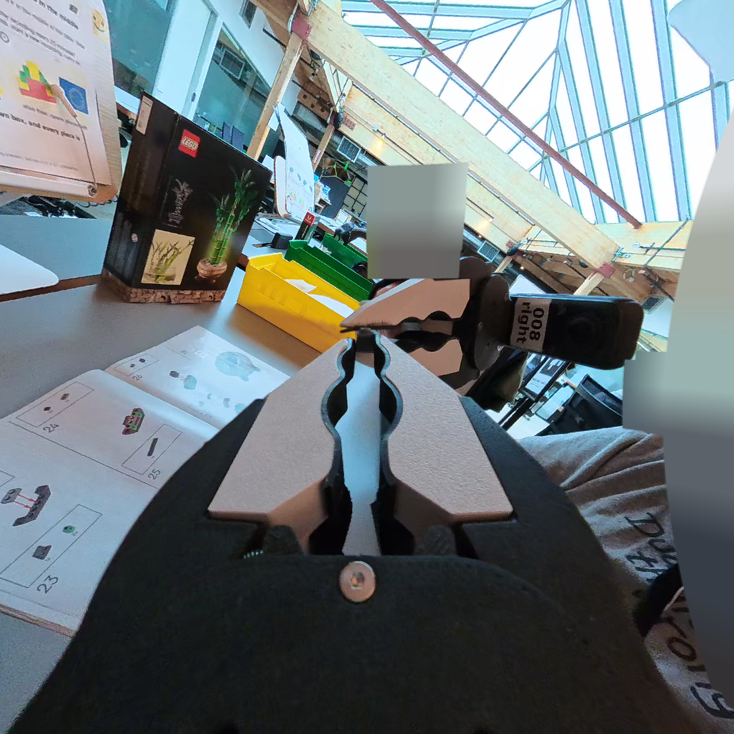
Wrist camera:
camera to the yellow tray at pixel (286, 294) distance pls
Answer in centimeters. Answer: 63.9 centimeters
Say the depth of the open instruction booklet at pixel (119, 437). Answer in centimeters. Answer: 28.5 centimeters
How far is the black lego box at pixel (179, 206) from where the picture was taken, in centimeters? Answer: 43.2 centimeters
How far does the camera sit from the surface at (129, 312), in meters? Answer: 0.444 meters
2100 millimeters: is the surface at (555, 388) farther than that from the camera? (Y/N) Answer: Y
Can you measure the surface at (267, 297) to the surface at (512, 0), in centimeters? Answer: 760.2 centimeters
